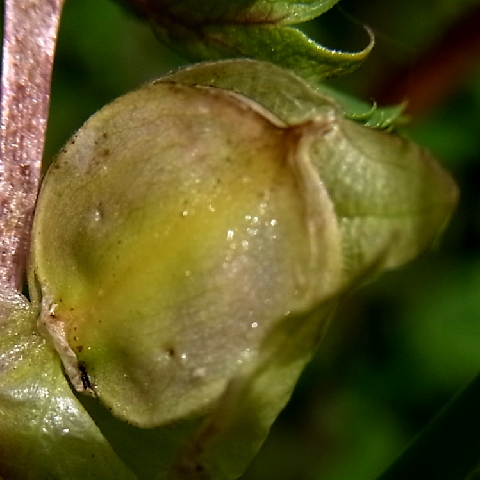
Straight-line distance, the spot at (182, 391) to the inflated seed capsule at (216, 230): 0.005 m.
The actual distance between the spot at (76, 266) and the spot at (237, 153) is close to 0.007 m.
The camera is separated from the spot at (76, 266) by 0.046 m.
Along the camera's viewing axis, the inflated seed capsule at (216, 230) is 0.043 m out.
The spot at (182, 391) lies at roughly 0.044 m from the camera.
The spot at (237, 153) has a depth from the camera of 0.044 m.
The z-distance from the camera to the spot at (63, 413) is 0.046 m.
